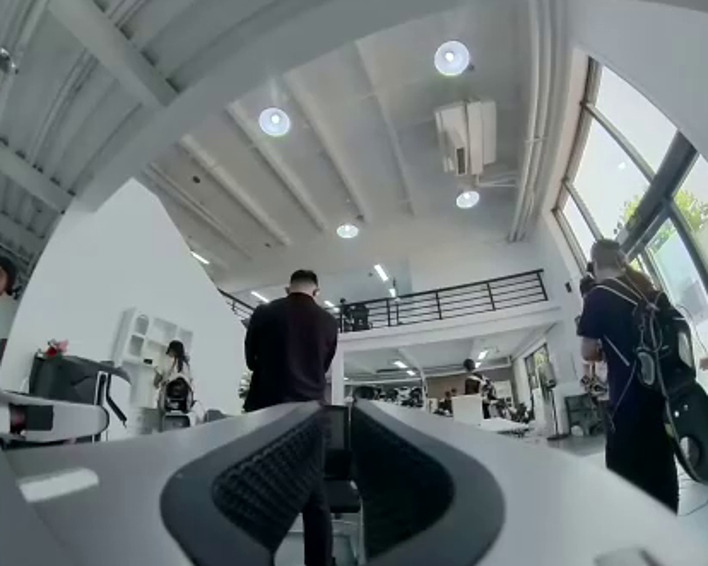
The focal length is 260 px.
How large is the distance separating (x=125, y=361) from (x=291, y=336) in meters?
2.68

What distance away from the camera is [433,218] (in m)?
6.85

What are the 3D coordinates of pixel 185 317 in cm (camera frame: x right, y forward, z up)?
(-257.4, 351.3, -54.6)

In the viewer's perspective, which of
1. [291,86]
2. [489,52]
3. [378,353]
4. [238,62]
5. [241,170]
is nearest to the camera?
[238,62]

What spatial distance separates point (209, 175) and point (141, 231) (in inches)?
131.21

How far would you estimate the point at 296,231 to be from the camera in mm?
7886

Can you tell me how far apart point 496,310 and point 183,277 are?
6.14 meters

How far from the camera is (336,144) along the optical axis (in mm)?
5239

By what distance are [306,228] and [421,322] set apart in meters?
4.37

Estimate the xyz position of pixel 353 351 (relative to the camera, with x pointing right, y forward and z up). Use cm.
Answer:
(-1.5, 633.7, -170.2)

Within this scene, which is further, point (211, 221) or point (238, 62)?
point (211, 221)

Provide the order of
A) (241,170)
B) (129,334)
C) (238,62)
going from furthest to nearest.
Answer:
1. (241,170)
2. (129,334)
3. (238,62)

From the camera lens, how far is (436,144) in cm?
503.4

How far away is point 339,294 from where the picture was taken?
24.973 ft

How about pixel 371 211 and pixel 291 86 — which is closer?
pixel 291 86

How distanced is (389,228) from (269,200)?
3.44 metres

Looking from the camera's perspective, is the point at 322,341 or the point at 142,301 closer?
the point at 322,341

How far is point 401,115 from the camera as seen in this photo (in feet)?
14.76

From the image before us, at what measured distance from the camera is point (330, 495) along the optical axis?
48.58 inches

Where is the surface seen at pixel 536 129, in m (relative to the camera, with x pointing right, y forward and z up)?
(3.045, 3.421, 2.494)

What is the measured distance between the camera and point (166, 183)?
5.40 meters

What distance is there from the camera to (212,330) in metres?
4.03

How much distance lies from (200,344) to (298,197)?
4398 mm
